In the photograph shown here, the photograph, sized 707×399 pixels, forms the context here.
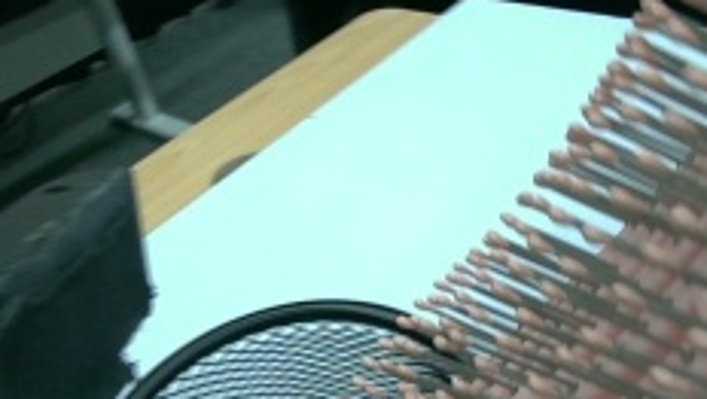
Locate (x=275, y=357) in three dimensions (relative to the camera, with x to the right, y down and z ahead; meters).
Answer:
(-0.019, 0.040, 0.166)

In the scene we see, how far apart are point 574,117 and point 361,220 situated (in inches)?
5.78

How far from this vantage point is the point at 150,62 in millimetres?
2097

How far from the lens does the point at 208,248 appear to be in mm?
346

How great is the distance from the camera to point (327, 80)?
512mm

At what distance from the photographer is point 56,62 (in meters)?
1.630

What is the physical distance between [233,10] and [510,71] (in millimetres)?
2059

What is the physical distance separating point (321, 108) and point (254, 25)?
6.100 ft

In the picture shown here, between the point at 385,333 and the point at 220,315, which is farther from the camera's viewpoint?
the point at 220,315

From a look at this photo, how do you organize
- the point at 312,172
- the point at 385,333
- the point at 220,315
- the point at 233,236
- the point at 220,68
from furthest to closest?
the point at 220,68
the point at 312,172
the point at 233,236
the point at 220,315
the point at 385,333

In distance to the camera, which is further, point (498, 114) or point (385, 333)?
point (498, 114)

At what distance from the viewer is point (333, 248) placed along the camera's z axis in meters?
0.329

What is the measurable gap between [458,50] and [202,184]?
0.207 m

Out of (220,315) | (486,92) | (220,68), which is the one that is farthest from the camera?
(220,68)

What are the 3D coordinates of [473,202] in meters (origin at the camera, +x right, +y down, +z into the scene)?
(0.063, 0.002, 0.340)

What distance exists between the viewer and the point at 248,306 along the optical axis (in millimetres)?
306

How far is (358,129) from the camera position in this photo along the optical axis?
1.368ft

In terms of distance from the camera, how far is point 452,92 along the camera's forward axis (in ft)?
1.429

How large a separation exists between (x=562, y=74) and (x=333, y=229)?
0.199 m

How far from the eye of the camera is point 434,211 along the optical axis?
339mm

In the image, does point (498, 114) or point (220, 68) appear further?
point (220, 68)

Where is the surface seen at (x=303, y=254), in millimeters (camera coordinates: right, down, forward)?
(-24, 27, 329)

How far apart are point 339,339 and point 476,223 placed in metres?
0.176
